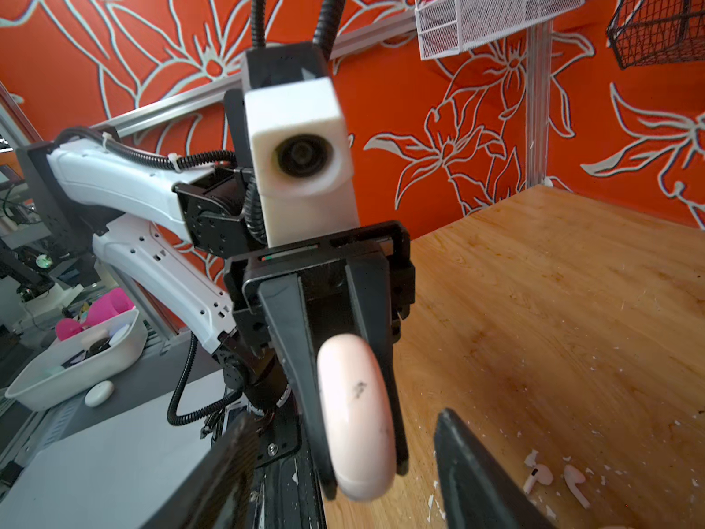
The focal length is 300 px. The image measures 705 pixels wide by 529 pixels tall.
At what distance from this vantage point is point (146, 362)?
0.654 metres

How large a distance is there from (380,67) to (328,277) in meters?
0.606

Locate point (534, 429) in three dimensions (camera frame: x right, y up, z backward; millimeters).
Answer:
(209, -176, -348)

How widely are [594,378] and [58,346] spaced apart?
1.053 m

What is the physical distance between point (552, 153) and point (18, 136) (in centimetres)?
111.7

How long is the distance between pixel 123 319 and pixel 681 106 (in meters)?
1.222

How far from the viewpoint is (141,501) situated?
15.88 inches

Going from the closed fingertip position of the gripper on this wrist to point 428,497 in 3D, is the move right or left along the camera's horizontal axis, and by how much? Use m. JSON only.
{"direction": "right", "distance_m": 0.082}

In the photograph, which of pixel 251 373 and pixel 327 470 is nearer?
pixel 327 470

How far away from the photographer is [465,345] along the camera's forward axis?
464 millimetres

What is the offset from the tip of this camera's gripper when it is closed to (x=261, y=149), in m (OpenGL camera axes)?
(-0.029, 0.084, 0.000)

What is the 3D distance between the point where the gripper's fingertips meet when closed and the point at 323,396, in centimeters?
1.2

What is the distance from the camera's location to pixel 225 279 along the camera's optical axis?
0.163 meters

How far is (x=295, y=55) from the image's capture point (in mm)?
108

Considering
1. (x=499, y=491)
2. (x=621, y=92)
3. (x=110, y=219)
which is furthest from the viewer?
(x=621, y=92)

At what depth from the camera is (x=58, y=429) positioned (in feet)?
1.836

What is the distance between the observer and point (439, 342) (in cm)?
48.2

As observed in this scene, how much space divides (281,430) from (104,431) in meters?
0.357

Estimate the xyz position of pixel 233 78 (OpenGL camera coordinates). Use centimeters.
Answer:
(-21.9, 31.8, -53.1)

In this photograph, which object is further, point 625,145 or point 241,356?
point 625,145

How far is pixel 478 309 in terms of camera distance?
1.687 feet

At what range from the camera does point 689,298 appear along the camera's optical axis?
0.425 m

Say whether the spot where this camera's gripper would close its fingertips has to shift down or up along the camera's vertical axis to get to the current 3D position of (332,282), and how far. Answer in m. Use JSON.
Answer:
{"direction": "up", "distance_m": 0.040}

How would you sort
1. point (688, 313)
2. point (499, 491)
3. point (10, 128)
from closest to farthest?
1. point (499, 491)
2. point (688, 313)
3. point (10, 128)

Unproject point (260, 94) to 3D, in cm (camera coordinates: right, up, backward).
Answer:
(-3.1, 5.3, -9.8)

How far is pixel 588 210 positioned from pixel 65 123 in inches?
41.16
